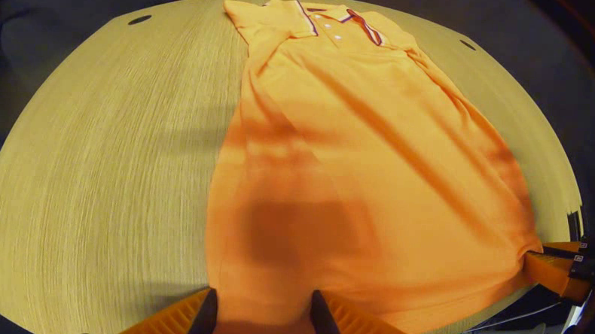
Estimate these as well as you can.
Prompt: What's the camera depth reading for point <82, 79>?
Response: I'd estimate 22.0 cm.

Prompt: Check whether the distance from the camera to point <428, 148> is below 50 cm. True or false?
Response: True.

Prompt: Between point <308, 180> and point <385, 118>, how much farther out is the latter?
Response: The gap is 3.7 cm.

